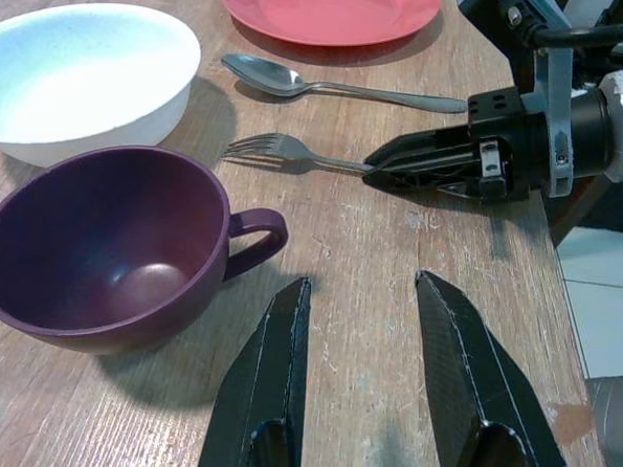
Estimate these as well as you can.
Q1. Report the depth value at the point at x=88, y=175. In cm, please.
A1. 20.4 cm.

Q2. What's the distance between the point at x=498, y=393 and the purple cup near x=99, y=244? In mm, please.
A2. 204 mm.

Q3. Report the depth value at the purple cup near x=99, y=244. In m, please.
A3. 0.217 m.

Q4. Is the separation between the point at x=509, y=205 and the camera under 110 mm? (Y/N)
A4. N.

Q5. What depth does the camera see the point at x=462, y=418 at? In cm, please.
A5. 7.0 cm.

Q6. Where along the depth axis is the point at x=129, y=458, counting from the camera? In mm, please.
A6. 180 mm.

